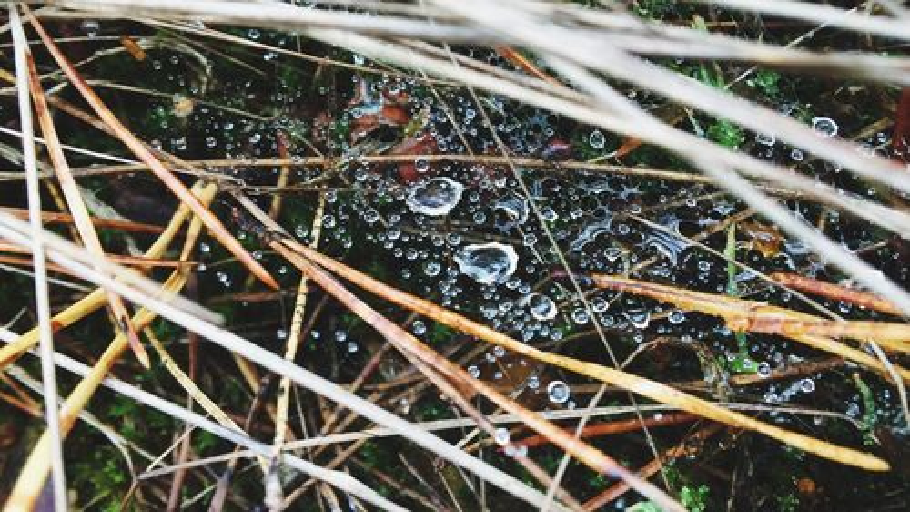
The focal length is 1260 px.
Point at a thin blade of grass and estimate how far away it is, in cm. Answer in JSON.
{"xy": [594, 370], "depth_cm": 9.9}
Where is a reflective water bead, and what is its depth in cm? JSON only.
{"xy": [488, 263], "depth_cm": 10.8}
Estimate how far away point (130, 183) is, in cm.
11.3
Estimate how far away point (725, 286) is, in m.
0.104
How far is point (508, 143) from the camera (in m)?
0.113
